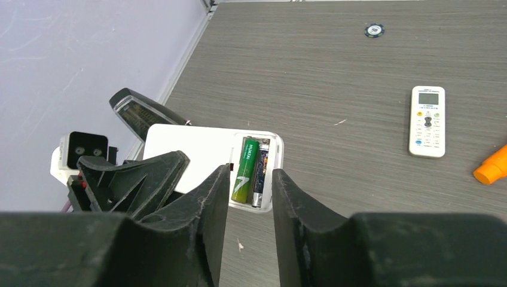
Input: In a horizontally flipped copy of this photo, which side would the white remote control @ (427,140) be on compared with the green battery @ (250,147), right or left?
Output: Left
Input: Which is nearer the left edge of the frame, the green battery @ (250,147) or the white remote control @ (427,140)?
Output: The green battery
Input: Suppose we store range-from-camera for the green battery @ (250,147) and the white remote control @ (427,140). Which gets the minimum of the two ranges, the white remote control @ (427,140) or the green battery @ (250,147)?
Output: The green battery
